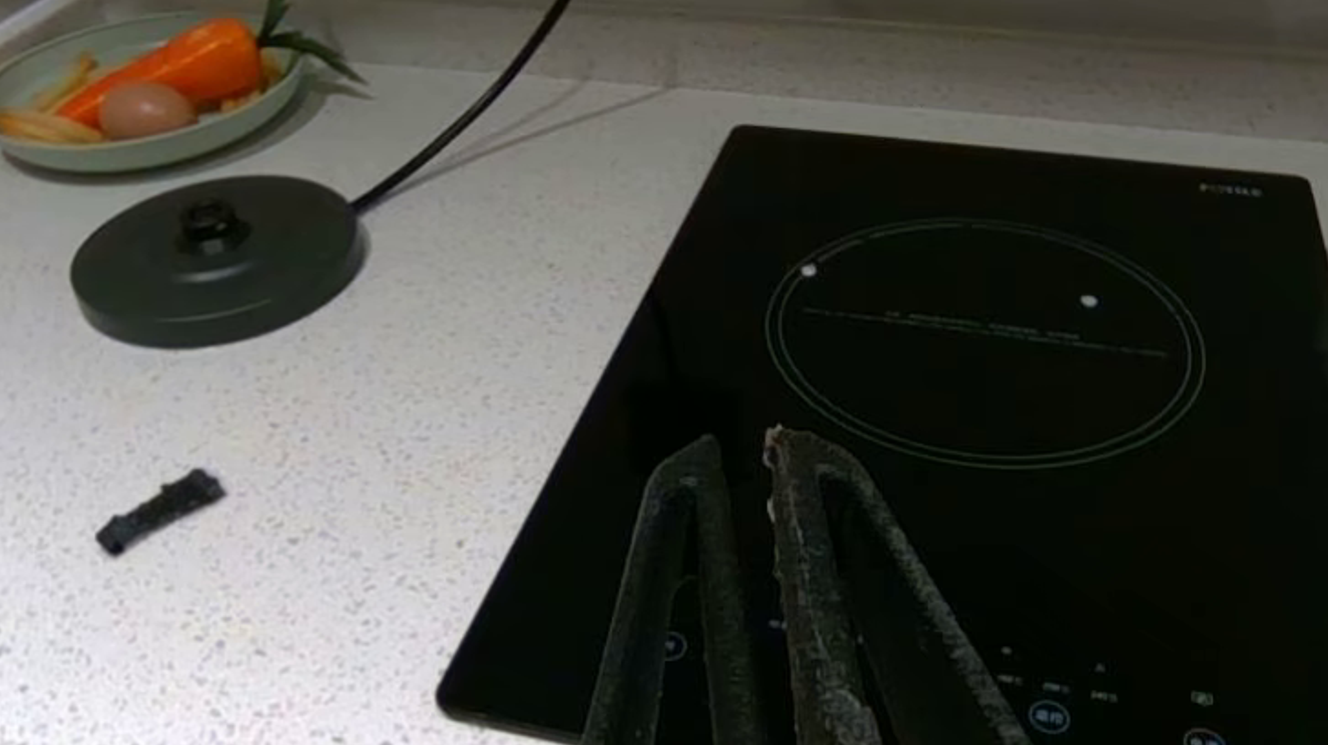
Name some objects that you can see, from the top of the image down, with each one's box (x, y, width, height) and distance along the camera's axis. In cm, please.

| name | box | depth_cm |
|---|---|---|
| orange carrot | [55, 16, 206, 112] | 69.8 |
| brown egg | [99, 82, 96, 59] | 66.7 |
| black plastic part | [71, 177, 294, 172] | 57.3 |
| black plastic part | [97, 467, 128, 90] | 47.5 |

